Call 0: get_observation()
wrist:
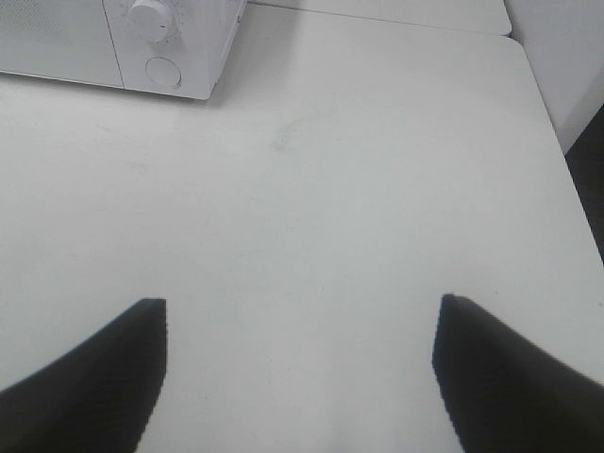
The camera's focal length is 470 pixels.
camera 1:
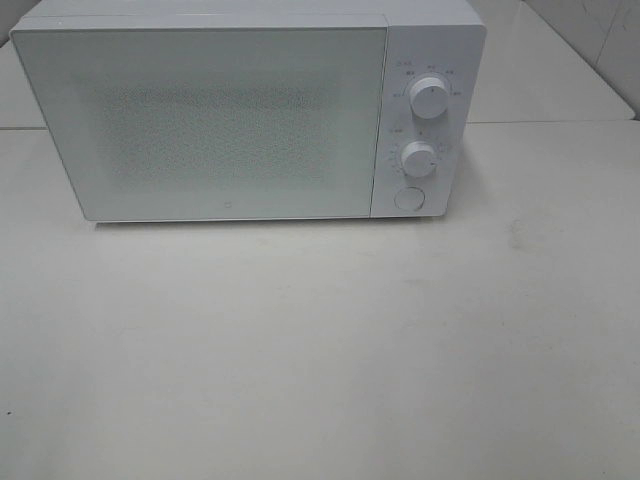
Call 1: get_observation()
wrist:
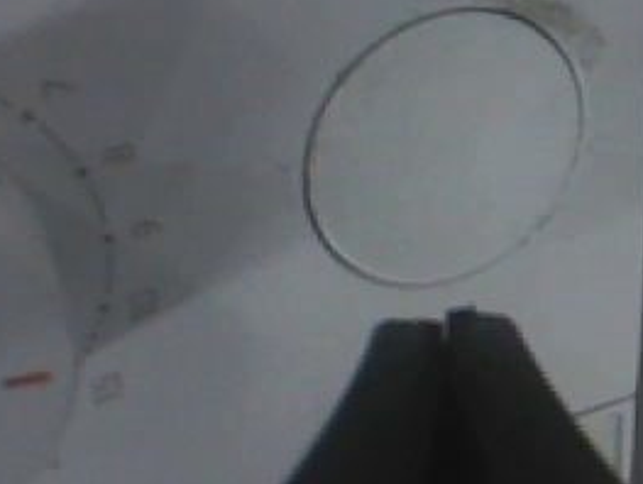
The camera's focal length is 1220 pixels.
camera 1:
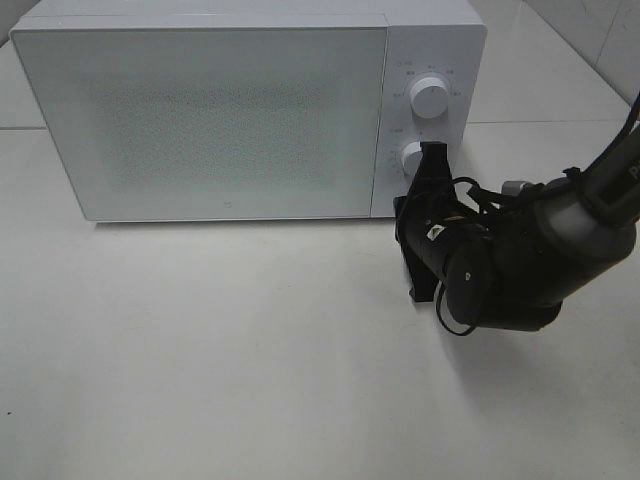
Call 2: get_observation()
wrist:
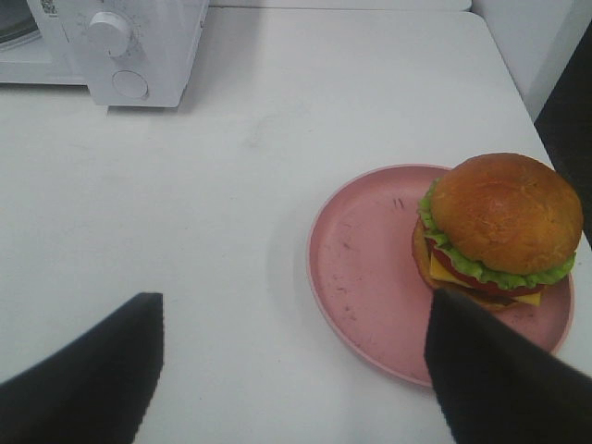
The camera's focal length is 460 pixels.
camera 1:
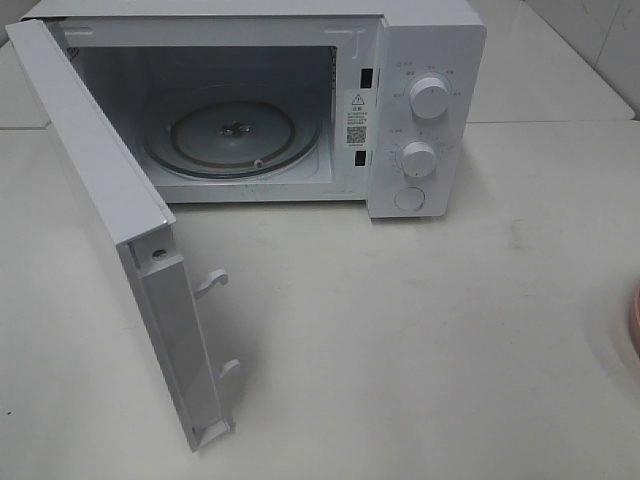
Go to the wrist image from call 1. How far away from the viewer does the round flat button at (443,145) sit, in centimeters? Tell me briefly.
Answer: Estimated at 13.8 cm.
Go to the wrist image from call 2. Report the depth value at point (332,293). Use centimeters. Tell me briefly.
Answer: 38.2 cm, roughly.
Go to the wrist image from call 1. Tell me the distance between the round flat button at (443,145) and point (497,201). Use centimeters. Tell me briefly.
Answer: It's about 1.2 cm.
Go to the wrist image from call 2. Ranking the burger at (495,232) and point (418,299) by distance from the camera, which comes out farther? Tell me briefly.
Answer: My answer is point (418,299).
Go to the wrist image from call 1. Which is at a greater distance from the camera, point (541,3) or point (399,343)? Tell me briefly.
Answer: Looks like point (541,3).
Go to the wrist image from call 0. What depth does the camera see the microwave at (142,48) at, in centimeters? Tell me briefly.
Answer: It's 46.9 cm away.
